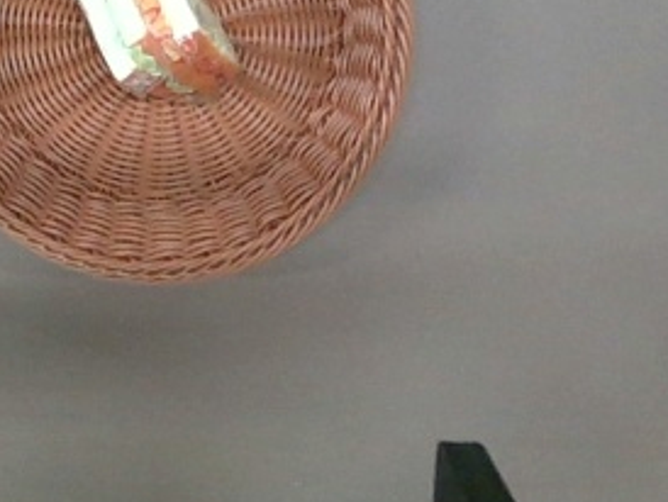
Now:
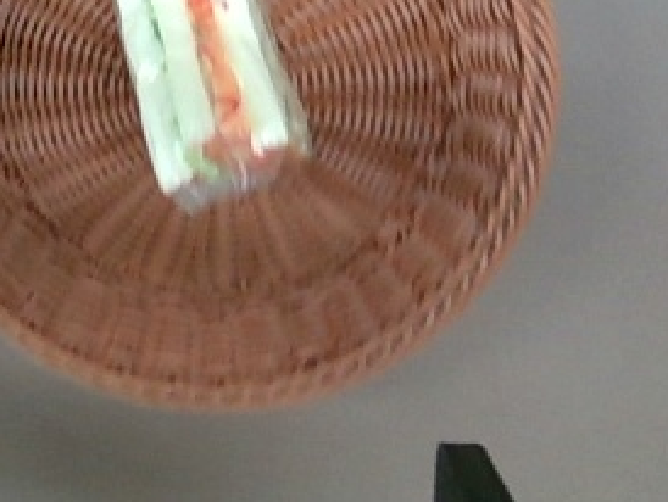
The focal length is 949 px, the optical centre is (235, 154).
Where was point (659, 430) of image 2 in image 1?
[573, 243]
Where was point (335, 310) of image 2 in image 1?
[285, 184]
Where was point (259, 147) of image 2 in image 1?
[180, 36]
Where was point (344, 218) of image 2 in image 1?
[280, 114]
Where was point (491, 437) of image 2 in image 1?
[440, 276]
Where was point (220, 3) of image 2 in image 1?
out of view
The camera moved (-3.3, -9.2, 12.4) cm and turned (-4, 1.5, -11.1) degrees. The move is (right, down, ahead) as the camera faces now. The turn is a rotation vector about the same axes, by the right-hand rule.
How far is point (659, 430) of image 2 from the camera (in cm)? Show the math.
In image 1: (573, 243)
Lens distortion: small
Corrected for the turn = (573, 243) rotated by (4, -1.5, 11.1) degrees = (527, 236)
Parallax in y = 236 - 430 = -194 px
Pixels from centre = 236 - 154 = 82 px
Depth = (focal length * move down - pixels from centre * move ahead) / parallax = (949 * (-9.2) - 82 * 12.4) / (-194) = (-8730.8 - 1016.8) / (-194) = -9747.6 / (-194) = 50.2 cm
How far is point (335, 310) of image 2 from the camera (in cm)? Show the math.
In image 1: (285, 184)
Lens distortion: small
Corrected for the turn = (285, 184) rotated by (4, -1.5, 11.1) degrees = (260, 125)
Parallax in y = 125 - 310 = -185 px
Pixels from centre = 125 - 154 = -29 px
Depth = (focal length * move down - pixels from centre * move ahead) / parallax = (949 * (-9.2) - (-29) * 12.4) / (-185) = (-8730.8 - (-359.6)) / (-185) = -8371.2 / (-185) = 45.2 cm
